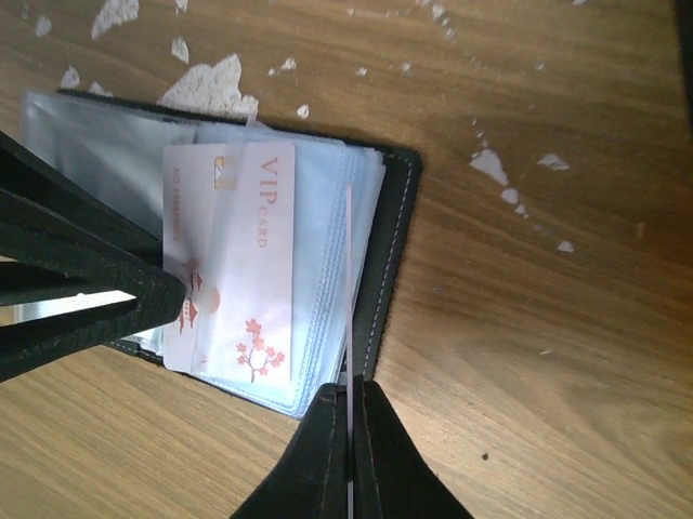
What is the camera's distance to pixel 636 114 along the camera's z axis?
124mm

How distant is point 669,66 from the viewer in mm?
121

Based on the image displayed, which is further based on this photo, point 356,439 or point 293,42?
point 293,42

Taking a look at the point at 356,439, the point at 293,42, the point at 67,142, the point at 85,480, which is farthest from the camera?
the point at 85,480

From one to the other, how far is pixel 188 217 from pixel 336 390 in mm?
99

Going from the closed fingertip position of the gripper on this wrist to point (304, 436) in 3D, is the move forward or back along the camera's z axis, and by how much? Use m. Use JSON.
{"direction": "back", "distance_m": 0.028}

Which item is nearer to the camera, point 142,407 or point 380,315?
point 380,315

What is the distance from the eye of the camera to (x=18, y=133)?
19.2cm

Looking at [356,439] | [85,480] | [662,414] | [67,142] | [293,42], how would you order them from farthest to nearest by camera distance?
[85,480] > [67,142] > [293,42] > [662,414] > [356,439]

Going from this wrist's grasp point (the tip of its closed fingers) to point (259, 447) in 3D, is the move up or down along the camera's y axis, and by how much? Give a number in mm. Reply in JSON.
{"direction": "down", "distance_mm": 42}

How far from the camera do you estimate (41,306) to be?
18.1 cm

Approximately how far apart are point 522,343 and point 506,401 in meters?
0.021

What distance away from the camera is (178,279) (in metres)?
0.146

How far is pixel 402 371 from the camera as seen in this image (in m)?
0.150

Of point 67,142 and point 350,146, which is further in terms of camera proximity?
point 67,142

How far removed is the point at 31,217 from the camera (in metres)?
0.106

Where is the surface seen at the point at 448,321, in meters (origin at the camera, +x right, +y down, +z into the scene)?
(0.034, 0.021, 0.144)

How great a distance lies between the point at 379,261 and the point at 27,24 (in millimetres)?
189

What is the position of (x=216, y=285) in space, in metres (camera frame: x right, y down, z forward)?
(-0.048, 0.009, 0.154)

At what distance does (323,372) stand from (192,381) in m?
0.065

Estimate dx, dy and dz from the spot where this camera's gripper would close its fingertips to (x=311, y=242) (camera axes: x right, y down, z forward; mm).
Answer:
(-13, -39, 48)

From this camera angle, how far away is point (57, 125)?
176 mm

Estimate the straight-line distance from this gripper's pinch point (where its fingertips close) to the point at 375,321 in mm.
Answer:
54

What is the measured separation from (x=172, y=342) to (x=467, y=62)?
0.476ft

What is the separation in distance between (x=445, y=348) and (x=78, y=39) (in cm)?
19.7

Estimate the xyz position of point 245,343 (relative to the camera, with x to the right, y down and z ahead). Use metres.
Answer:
(-0.037, 0.030, 0.152)

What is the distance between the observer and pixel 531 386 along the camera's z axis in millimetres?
138
